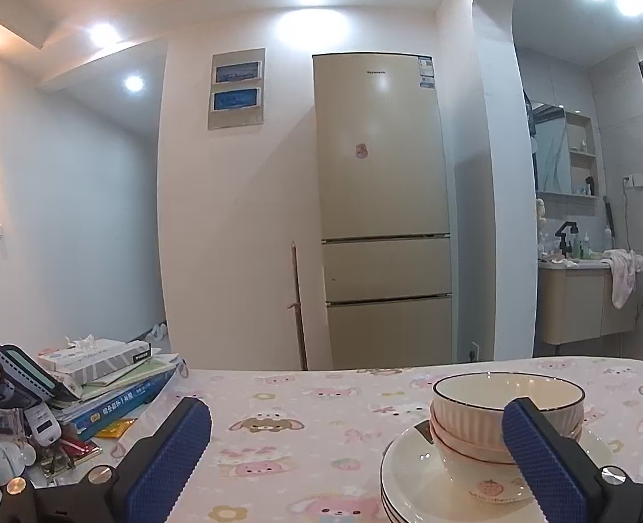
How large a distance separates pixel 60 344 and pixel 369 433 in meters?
2.844

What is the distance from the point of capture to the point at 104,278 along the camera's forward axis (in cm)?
294.0

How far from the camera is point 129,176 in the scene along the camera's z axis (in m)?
3.418

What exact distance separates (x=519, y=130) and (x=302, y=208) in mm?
1171

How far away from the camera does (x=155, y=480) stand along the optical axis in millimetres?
67

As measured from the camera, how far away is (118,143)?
124.40 inches

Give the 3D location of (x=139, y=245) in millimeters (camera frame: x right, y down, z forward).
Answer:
(-2062, -219, 3613)

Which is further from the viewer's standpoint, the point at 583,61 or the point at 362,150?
the point at 583,61

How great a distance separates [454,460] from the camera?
192mm

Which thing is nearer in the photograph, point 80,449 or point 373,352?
point 80,449

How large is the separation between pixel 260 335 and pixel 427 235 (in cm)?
102.9

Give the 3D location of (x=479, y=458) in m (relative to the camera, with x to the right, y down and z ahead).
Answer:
(0.097, 0.122, 0.178)

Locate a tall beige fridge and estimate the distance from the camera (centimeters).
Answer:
(383, 209), 135.4 centimeters

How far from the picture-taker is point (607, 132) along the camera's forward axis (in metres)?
1.743

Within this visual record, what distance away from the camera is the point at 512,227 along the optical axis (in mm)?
1431

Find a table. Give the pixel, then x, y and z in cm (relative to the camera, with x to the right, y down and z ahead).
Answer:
(299, 426), at (-3.2, 20.9, 41.3)

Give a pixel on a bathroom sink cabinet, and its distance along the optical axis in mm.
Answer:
[583, 304], 1434 mm

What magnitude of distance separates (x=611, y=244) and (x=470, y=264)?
117.1 centimetres

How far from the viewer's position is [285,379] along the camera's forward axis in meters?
0.577

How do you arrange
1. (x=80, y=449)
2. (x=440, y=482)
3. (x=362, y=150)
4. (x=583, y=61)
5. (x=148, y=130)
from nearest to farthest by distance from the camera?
(x=440, y=482) → (x=80, y=449) → (x=362, y=150) → (x=583, y=61) → (x=148, y=130)
